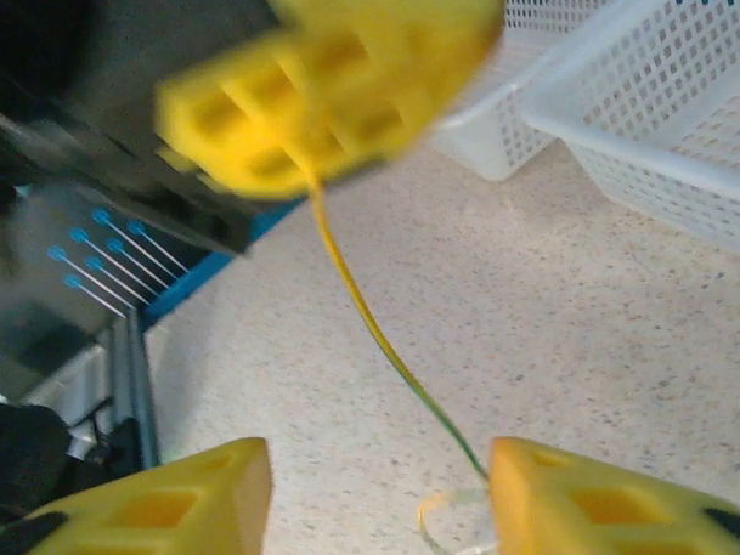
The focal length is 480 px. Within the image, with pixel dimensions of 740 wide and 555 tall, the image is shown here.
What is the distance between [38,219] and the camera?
22.62 inches

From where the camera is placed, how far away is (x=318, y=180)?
10.2cm

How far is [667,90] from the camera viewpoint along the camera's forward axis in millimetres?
372

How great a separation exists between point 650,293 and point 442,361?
15.1 centimetres

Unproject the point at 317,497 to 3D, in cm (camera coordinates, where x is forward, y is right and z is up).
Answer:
(34.2, -3.8, -16.0)

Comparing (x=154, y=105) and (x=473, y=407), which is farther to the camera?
(x=473, y=407)

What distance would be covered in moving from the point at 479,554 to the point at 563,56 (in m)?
0.341

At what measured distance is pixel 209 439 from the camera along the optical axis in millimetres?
436

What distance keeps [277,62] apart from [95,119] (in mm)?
31

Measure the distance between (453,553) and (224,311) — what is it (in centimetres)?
37.9

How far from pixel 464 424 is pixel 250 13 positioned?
0.302 m

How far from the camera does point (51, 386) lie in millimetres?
653

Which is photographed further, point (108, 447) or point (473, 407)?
point (108, 447)

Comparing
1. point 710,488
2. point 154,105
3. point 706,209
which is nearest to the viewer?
point 154,105

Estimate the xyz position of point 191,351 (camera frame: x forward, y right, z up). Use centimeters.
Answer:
(53.8, -20.3, -8.4)

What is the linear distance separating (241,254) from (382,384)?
26.1 cm

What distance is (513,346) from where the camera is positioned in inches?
13.43

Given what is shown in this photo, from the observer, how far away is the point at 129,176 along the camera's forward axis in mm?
90

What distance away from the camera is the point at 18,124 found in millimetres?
83

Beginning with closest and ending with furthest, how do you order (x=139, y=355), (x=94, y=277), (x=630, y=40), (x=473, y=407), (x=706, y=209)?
(x=706, y=209), (x=473, y=407), (x=630, y=40), (x=139, y=355), (x=94, y=277)

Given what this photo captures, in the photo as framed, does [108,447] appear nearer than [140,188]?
No

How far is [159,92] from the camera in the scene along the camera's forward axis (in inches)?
2.90

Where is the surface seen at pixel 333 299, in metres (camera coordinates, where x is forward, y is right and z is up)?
(0.474, -0.036, -0.022)
